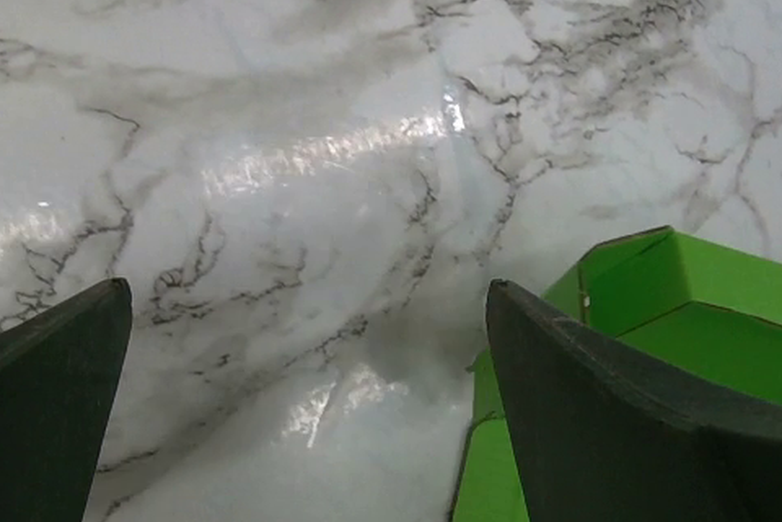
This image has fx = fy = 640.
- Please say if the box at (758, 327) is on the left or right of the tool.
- Right for the box at (758, 327).
